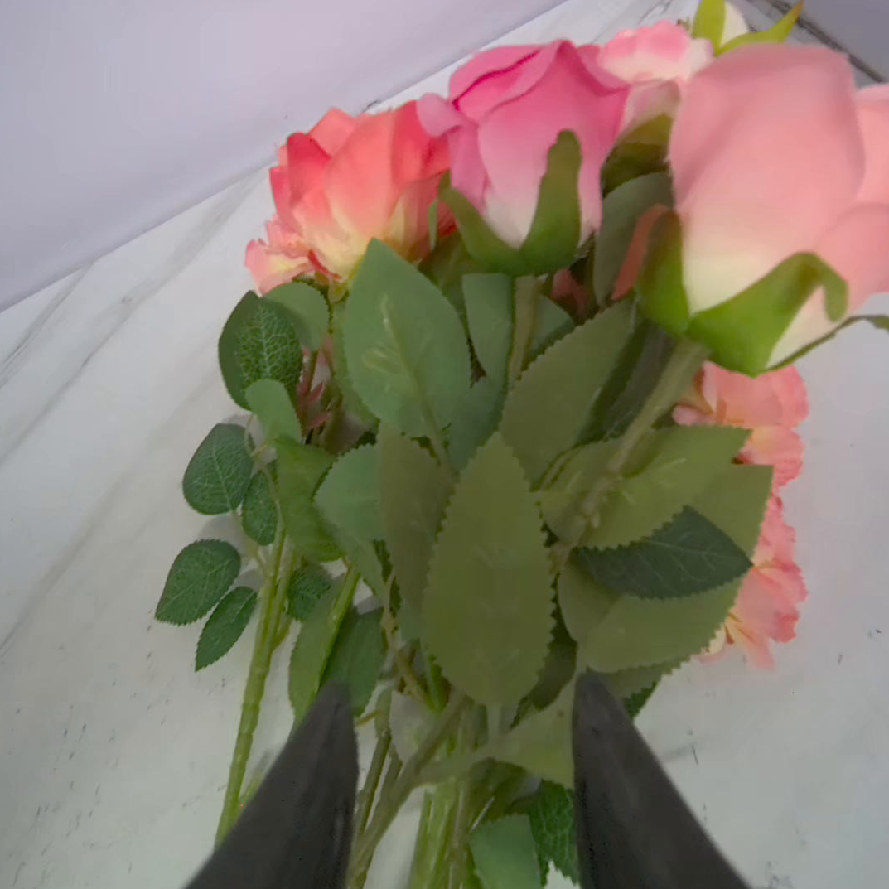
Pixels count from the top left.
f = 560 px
1. how far do the fingers have to go forward to get to the pink flowers at (765, 164)
[centimetres] Reply in plain English.
The approach-axis offset between the TCP and the pink flowers at (765, 164) is 6.7 centimetres.
2. How much lateral travel brings the tool tip in line with the pink flowers at (765, 164) in centimetres? Reply in plain English.
In the left-right direction, the pink flowers at (765, 164) are displaced from the claw by 6.6 centimetres right.
3. In the wrist cam view, is the pink flowers at (765, 164) up or down from where the gripper points, and by how much in centimetres? Reply in plain English.
The gripper-frame vertical offset from the gripper line to the pink flowers at (765, 164) comes out to 7.6 centimetres up.
